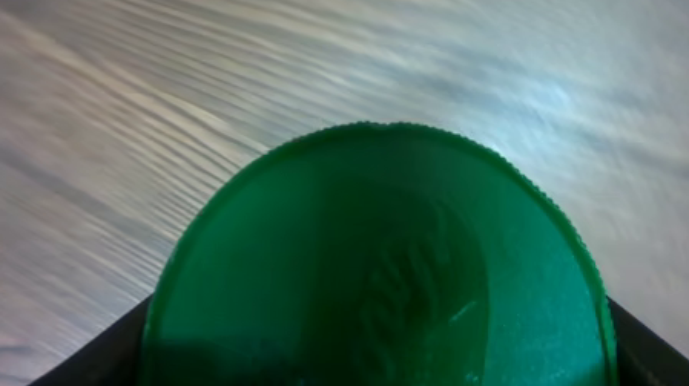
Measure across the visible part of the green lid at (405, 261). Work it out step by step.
Real size: about 5.9 cm
Endpoints: (169, 261), (591, 261)
Size in the image = 591 - 169 = 422 px
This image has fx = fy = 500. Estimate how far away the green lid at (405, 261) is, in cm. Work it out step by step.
Depth = focal length * real size / size in the image = 500 * 5.9 / 422 = 7.0 cm
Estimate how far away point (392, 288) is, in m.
0.067
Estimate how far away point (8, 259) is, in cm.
28.3
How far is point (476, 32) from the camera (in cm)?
28.1
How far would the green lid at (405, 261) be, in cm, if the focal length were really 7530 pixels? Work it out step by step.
Depth = focal length * real size / size in the image = 7530 * 5.9 / 422 = 105.3 cm
